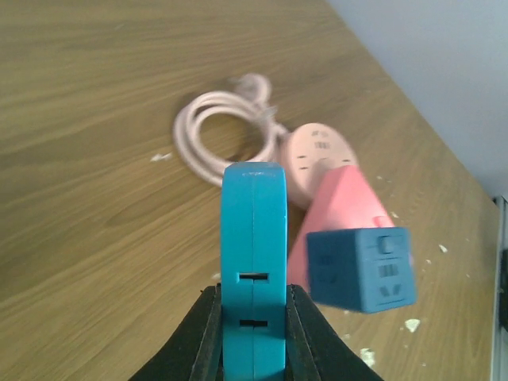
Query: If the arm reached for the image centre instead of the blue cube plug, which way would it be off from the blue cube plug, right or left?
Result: Left.
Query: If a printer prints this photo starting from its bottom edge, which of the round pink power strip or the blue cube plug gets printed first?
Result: The blue cube plug.
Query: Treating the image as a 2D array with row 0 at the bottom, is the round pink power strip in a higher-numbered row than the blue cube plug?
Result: Yes.
